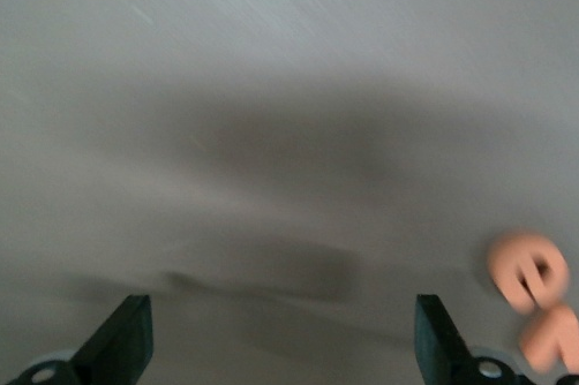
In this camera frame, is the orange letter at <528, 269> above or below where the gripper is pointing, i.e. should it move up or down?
Up.
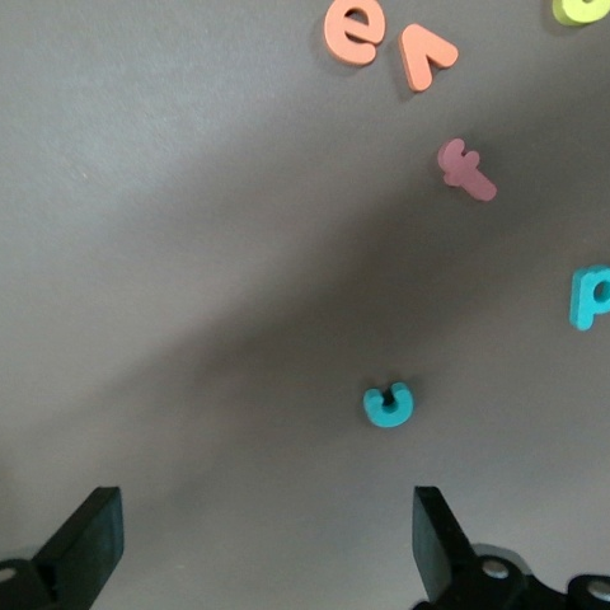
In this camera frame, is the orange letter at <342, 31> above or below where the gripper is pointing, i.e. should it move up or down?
Up.
